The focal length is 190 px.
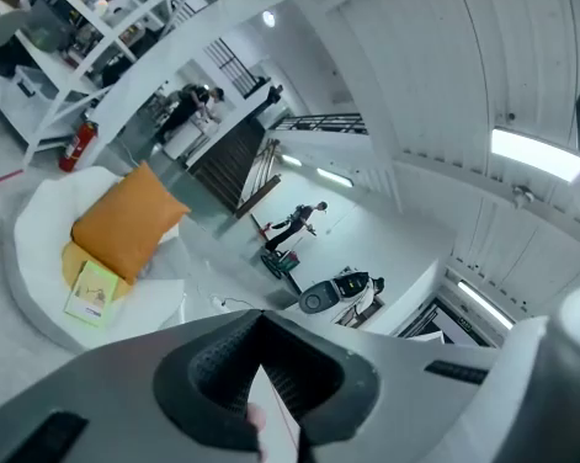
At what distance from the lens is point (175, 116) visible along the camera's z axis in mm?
2649

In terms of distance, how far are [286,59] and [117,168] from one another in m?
6.244

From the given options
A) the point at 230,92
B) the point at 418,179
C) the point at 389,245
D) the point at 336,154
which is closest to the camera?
the point at 418,179

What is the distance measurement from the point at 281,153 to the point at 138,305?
208.30 inches

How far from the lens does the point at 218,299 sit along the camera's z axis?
1659mm

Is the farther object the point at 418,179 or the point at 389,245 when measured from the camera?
the point at 389,245

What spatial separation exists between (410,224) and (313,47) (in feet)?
17.830

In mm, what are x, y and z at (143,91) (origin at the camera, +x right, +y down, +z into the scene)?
(-1117, -1107, 951)

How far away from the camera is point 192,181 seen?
3025 millimetres

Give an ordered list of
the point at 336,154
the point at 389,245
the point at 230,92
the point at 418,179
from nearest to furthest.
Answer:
the point at 418,179 → the point at 389,245 → the point at 336,154 → the point at 230,92

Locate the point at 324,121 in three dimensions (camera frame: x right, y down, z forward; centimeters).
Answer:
(95.9, -279.8, 435.2)

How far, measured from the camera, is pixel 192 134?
2543 millimetres

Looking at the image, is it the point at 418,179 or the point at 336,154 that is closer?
the point at 418,179

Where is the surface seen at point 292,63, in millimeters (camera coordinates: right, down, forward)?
(285, -5367, 4705)

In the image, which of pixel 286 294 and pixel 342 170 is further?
pixel 342 170

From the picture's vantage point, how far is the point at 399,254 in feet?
9.359

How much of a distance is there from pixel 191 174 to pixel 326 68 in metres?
5.252

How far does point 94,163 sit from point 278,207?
427.1cm

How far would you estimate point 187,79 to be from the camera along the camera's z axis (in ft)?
13.244

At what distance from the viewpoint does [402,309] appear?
2.870 m

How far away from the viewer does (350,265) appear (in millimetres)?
3245

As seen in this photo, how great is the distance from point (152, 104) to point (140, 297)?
4.613 m

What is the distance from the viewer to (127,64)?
2.838ft
